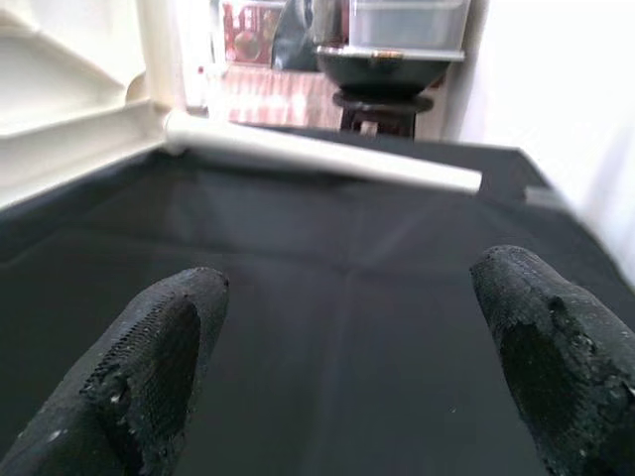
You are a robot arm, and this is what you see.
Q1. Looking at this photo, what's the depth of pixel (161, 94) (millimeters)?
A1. 476mm.

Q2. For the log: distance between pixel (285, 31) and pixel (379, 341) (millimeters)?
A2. 1284mm.

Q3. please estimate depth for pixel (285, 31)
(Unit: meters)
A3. 1.299m.

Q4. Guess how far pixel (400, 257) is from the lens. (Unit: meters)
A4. 0.332m.

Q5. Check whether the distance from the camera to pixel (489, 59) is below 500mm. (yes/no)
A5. No.

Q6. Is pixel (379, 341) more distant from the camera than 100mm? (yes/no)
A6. Yes.

